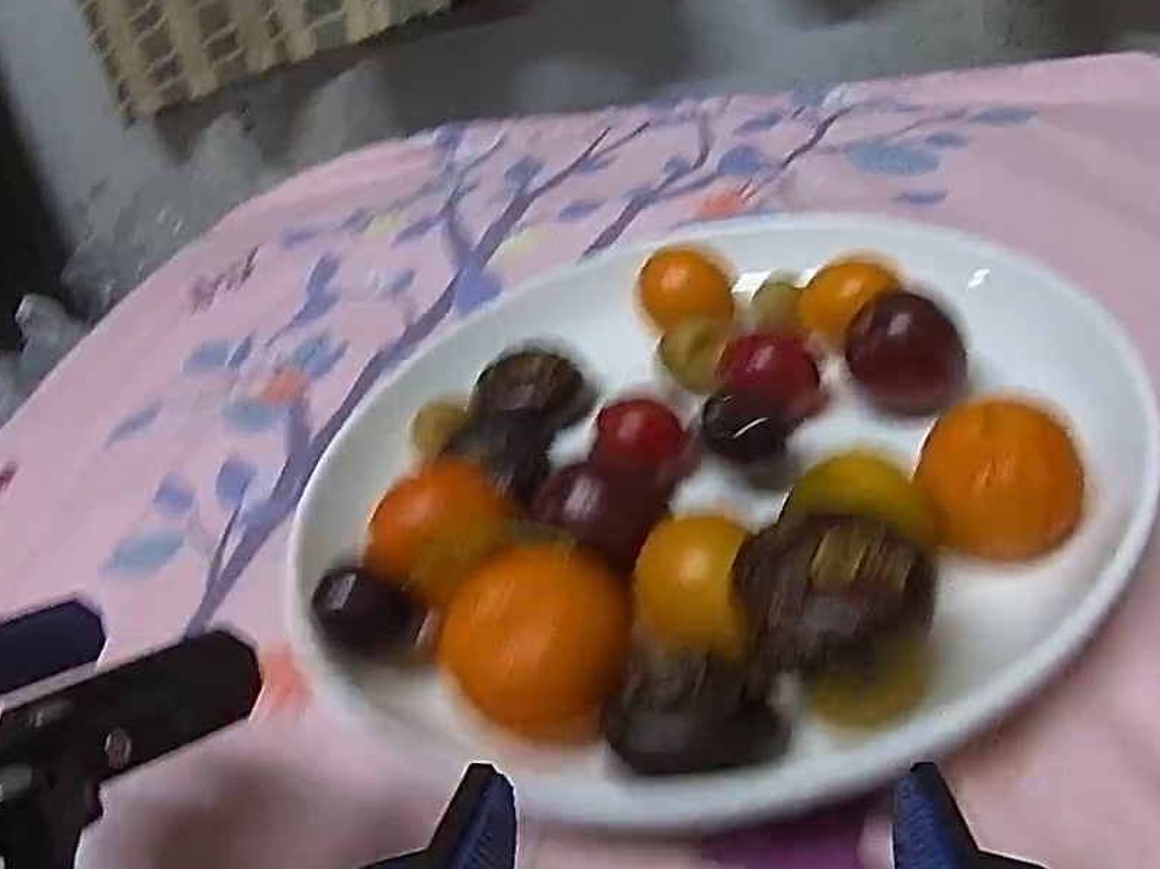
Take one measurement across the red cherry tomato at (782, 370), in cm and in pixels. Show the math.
True size ≈ 3.3 cm
Endpoints: (726, 346), (822, 387)
Size in pixels = sqrt((822 - 726)^2 + (387 - 346)^2) = 104 px
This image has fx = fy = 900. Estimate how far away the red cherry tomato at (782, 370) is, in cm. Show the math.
Depth = focal length * true size / size in pixels = 900 * 3.3 / 104 = 28.6 cm
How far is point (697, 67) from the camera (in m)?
0.917
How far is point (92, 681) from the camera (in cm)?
12.3
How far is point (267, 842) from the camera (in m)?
0.214
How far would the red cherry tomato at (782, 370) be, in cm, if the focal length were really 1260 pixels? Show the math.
Depth = focal length * true size / size in pixels = 1260 * 3.3 / 104 = 40.0 cm
